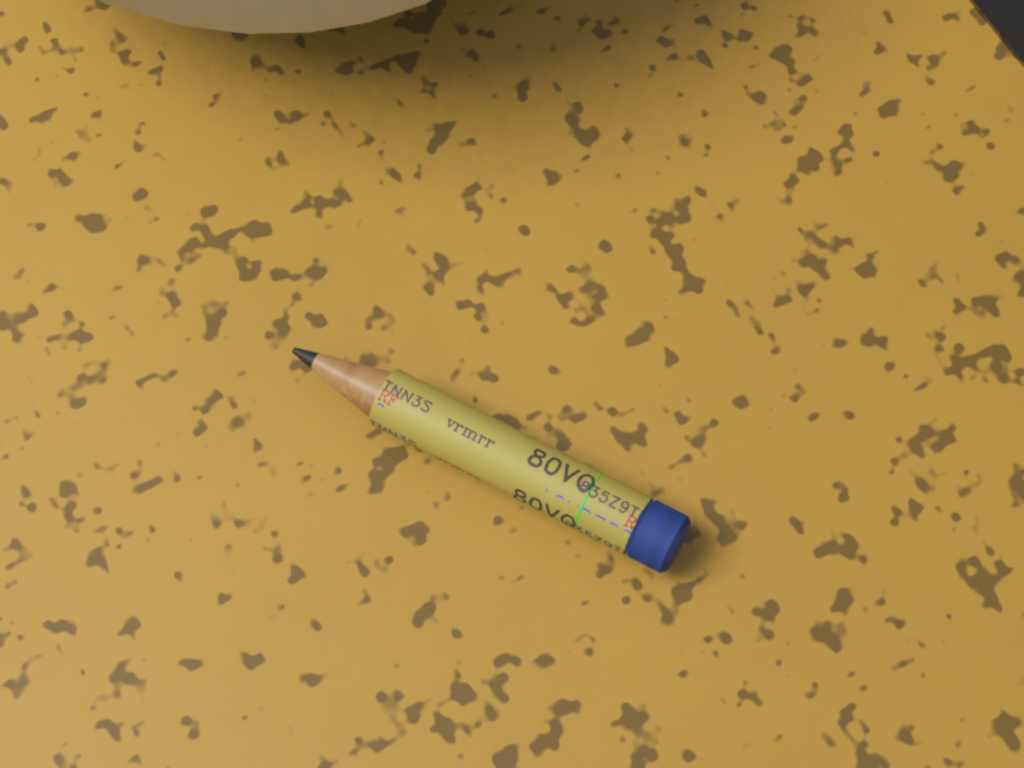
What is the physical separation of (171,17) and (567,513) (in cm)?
14.3

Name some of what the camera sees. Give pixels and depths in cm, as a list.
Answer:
- marker [509, 460]: 46.4 cm

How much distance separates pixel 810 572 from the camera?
467mm

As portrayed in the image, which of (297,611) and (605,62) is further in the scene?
(605,62)

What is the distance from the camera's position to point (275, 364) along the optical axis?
489 mm

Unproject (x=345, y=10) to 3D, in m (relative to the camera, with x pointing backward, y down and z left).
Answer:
(-0.467, -0.083, 0.037)

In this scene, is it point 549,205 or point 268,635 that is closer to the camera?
point 268,635

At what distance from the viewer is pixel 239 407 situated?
485mm

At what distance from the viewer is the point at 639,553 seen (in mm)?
459

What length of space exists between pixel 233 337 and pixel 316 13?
79mm

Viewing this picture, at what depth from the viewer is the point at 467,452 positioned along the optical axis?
46.6cm

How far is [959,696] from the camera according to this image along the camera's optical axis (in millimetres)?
455

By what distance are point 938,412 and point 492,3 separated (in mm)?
154

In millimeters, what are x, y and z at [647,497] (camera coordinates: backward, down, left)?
(-462, 25, -30)

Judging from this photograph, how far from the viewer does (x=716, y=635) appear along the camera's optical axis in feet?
1.513

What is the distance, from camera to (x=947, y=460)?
0.479 m

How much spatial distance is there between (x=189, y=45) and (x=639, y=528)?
17.4cm

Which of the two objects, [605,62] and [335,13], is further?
[605,62]
